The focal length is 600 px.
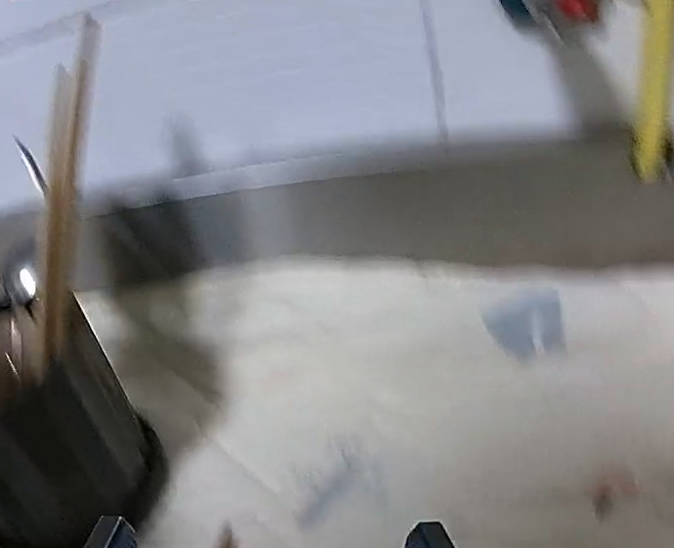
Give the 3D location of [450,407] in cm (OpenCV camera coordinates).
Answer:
(6.2, 7.0, 31.5)

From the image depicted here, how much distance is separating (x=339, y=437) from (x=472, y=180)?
0.521 feet

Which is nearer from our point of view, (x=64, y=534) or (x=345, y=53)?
(x=64, y=534)

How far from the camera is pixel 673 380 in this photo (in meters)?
0.296

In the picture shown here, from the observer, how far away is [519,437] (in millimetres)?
291

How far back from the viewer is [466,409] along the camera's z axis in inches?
12.32

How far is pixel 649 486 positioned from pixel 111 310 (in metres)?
0.340

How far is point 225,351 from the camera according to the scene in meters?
0.370

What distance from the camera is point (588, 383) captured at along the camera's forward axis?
1.011 feet

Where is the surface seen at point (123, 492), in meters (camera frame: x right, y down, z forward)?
(-0.107, 0.109, 0.274)

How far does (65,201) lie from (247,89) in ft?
0.437

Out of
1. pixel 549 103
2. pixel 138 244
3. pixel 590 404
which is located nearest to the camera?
pixel 590 404

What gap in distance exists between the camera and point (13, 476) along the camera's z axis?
0.225 meters

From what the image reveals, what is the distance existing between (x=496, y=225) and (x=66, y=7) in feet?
0.912

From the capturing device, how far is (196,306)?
1.221 feet

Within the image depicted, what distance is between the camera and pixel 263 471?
30.2 cm

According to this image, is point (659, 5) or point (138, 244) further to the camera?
point (138, 244)

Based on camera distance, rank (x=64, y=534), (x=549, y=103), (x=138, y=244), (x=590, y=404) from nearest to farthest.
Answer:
(x=64, y=534) → (x=590, y=404) → (x=549, y=103) → (x=138, y=244)

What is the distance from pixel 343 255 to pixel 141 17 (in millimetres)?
183

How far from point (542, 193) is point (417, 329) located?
0.107m

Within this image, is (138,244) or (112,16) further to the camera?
(138,244)

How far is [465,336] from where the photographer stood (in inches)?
13.15

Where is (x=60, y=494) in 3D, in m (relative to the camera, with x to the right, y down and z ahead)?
(-0.128, 0.100, 0.243)
